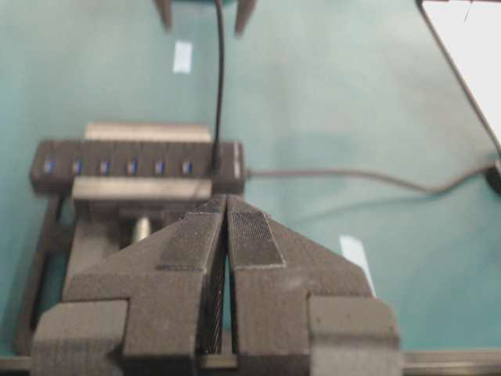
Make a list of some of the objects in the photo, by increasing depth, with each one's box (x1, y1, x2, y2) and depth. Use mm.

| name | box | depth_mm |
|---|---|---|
| white tape piece | [340, 236, 376, 297] | 419 |
| white tape piece | [173, 41, 193, 74] | 601 |

